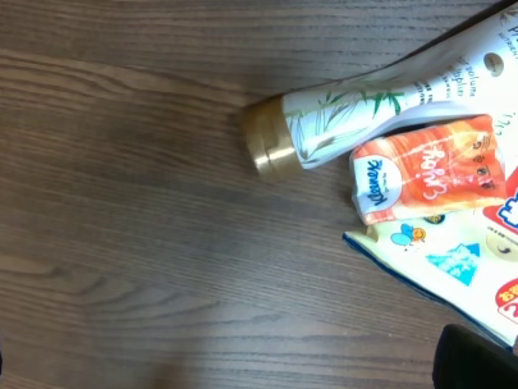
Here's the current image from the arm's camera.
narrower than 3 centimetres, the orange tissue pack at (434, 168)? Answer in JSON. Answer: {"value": false}
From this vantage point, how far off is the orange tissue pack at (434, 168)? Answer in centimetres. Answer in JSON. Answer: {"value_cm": 23.2}
